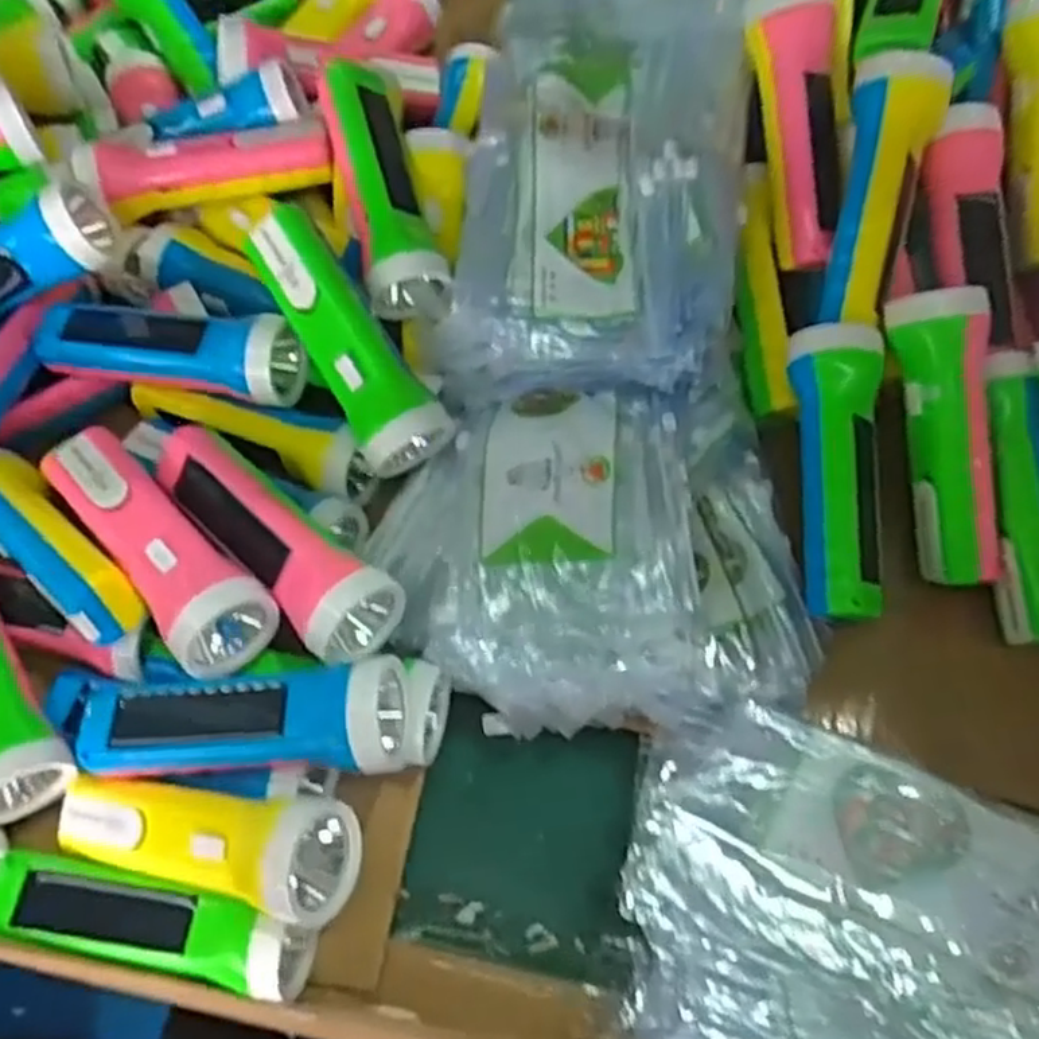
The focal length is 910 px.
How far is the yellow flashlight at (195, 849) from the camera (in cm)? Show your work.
Endpoints: (61, 801), (359, 876)
Real span: about 15.0 cm
Span in pixels = sqrt((359 - 61)^2 + (876 - 801)^2) = 307 px
Depth = focal length * real span / span in pixels = 910 * 15.0 / 307 = 44.5 cm
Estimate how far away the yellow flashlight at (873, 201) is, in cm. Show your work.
Endpoints: (911, 49), (869, 325)
Real span: about 16.2 cm
Span in pixels = sqrt((911 - 869)^2 + (325 - 49)^2) = 279 px
Depth = focal length * real span / span in pixels = 910 * 16.2 / 279 = 52.8 cm
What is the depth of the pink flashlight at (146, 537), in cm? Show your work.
Endpoints: (81, 430), (249, 663)
Real span: about 15.4 cm
Span in pixels = sqrt((249 - 81)^2 + (663 - 430)^2) = 287 px
Depth = focal length * real span / span in pixels = 910 * 15.4 / 287 = 48.8 cm
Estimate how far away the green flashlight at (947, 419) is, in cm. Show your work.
Endpoints: (934, 289), (947, 586)
Real span: about 16.9 cm
Span in pixels = sqrt((947 - 934)^2 + (586 - 289)^2) = 297 px
Depth = focal length * real span / span in pixels = 910 * 16.9 / 297 = 51.8 cm
